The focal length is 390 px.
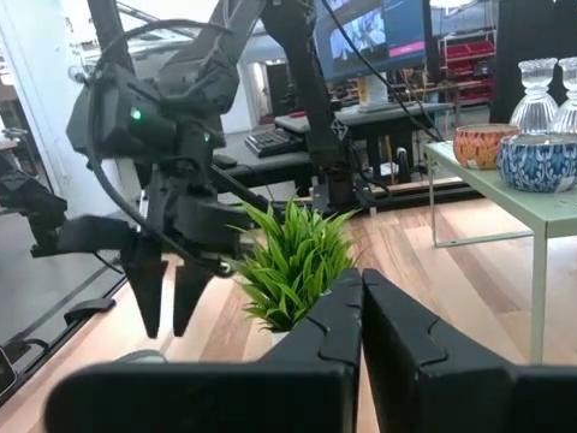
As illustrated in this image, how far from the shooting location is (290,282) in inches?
12.24

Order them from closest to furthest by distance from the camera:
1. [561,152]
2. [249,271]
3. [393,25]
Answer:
[561,152], [249,271], [393,25]

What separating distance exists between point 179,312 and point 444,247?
0.38 metres

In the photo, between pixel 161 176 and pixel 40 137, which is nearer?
pixel 161 176

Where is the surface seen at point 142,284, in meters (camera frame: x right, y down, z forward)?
(-0.130, 0.061, 0.362)

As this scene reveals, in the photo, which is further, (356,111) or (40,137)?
(40,137)

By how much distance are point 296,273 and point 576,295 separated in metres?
0.32

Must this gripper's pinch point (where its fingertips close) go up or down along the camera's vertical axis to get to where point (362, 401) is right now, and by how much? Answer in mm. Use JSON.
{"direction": "down", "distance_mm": 133}

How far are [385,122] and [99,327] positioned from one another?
871 mm

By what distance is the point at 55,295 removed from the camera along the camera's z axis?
2.18m

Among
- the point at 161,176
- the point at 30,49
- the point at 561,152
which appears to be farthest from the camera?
the point at 30,49

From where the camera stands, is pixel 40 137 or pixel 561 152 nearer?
pixel 561 152

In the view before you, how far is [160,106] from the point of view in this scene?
361 mm

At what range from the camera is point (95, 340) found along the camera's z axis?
0.49m

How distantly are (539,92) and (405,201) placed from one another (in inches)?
13.94

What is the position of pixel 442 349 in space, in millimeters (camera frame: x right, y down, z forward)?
(25, 21, 60)

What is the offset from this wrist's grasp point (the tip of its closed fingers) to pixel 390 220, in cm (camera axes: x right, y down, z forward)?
(16.4, -1.1, 58.2)

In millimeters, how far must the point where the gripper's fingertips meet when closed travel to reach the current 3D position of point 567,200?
227

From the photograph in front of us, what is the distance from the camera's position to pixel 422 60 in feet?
2.94

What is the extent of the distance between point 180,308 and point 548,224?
12.60 inches

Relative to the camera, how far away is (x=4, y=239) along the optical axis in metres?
3.33

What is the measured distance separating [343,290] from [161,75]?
374mm

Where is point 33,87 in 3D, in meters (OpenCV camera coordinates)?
(-1.968, -1.001, 3.178)

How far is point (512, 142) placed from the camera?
281 mm

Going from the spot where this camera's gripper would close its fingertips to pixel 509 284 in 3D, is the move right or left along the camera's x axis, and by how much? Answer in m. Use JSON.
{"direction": "right", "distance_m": 0.241}

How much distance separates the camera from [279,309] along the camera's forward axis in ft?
0.98

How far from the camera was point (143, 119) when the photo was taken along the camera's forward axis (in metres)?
0.34
